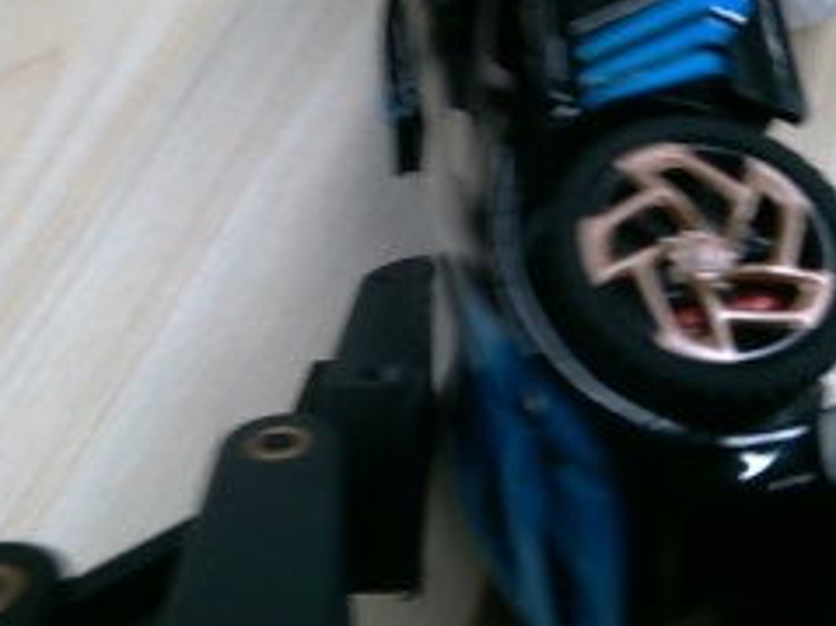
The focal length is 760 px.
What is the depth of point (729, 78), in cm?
7.2
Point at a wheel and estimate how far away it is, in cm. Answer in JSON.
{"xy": [697, 250], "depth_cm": 6.5}
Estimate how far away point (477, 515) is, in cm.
7.9
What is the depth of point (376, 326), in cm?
8.5
